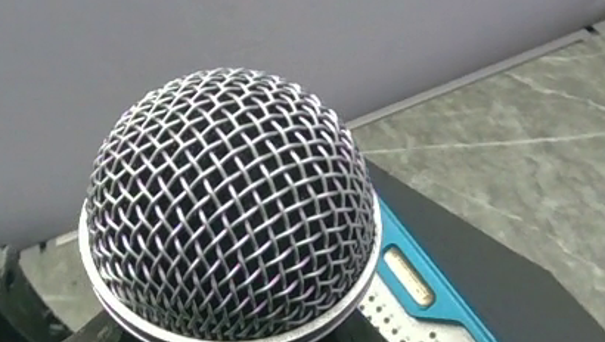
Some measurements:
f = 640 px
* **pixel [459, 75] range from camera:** 70.4cm.
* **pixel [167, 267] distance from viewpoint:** 9.9cm.
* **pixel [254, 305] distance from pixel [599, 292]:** 46.3cm.
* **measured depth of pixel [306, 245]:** 10.1cm.
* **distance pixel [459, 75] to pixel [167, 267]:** 64.4cm.
